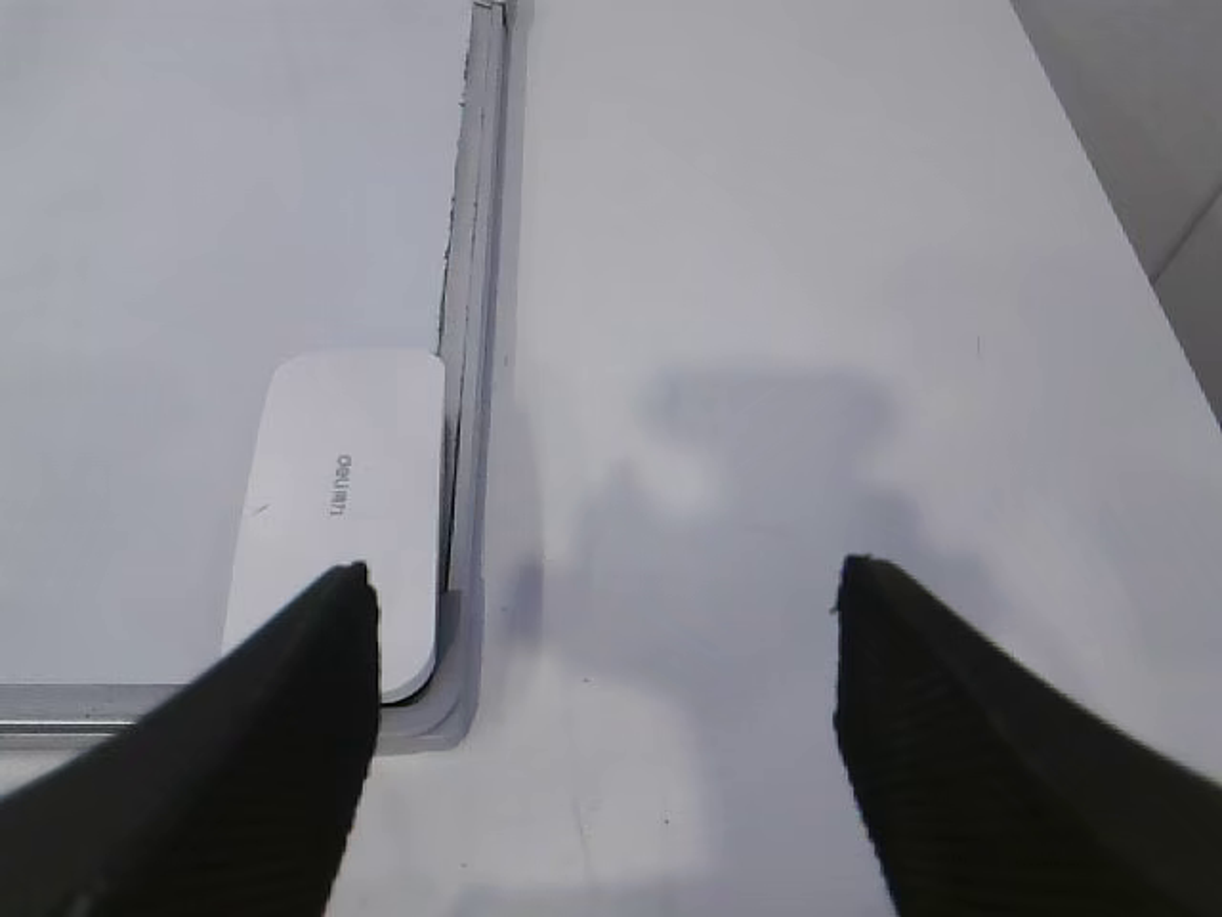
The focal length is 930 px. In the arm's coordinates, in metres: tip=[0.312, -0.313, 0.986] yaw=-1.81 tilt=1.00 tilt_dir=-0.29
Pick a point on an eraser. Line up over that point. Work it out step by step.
Eraser: at (346, 518)
Where the gripper would land: (550, 858)
Error right in the picture: about -0.067 m
Error up in the picture: about 0.094 m
Picture right, in the arm's axes = (cos(yaw), sin(yaw)) = (cos(-1.81), sin(-1.81)) = (-0.237, -0.972)
Picture up, in the arm's axes = (-sin(yaw), cos(yaw)) = (0.972, -0.237)
Move = error right * picture right + error up * picture up = -0.067 * (-0.237, -0.972) + 0.094 * (0.972, -0.237) = (0.107, 0.043) m
Goal = tip + move = (0.312, -0.313) + (0.107, 0.043) = (0.419, -0.270) m
Distance to move = sqrt(0.107^2 + 0.043^2) = 0.115 m
Lined up before the move (within 0.02 m)? 0.115 >= 0.02, so no
